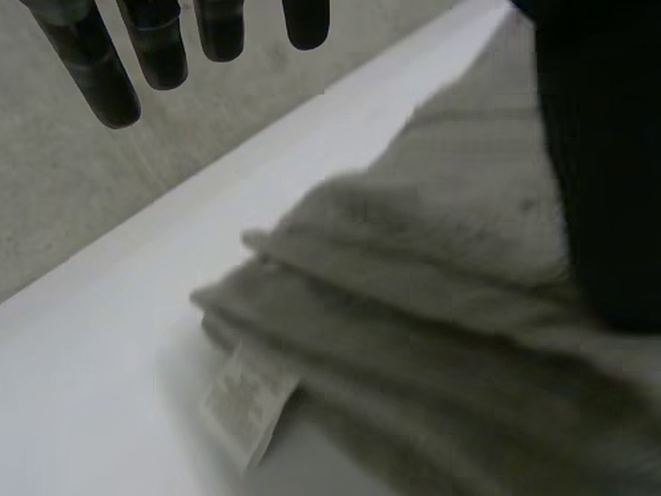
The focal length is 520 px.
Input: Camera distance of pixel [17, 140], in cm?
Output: 51.8 centimeters
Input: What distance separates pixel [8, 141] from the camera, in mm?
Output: 513 millimeters
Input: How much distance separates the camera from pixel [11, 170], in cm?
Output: 51.8 centimeters
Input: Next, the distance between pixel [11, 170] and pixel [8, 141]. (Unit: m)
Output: 0.029 meters
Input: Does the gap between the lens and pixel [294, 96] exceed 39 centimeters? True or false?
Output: True
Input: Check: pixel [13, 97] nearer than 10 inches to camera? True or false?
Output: False
